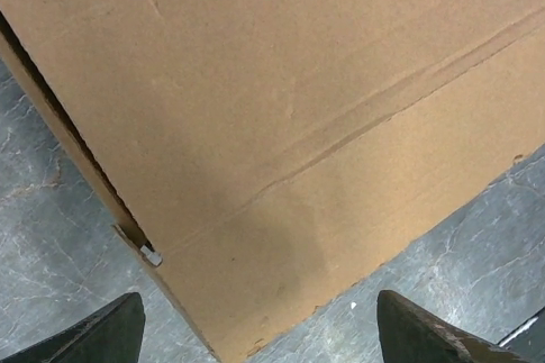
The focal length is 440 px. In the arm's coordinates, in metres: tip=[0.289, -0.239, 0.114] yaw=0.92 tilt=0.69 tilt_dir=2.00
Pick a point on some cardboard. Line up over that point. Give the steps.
Cardboard: at (270, 128)
Spot straight below the gripper: (253, 299)
Offset right in the image ≈ 0.006 m
Offset up in the image ≈ 0.057 m
Image right, in the arm's axes = (cos(yaw), sin(yaw)) = (cos(0.92), sin(0.92)) = (0.606, 0.796)
Image up, in the arm's axes = (-sin(yaw), cos(yaw)) = (-0.796, 0.606)
Move = offset right * image right + offset up * image up = 0.006 * (0.606, 0.796) + 0.057 * (-0.796, 0.606) = (-0.042, 0.039) m
New position = tip + move = (0.289, -0.239) + (-0.042, 0.039) = (0.247, -0.200) m
Distance to move = sqrt((-0.042)^2 + 0.039^2) = 0.057 m
Lined up to begin with (within 0.02 m)? 0.057 >= 0.02, so no
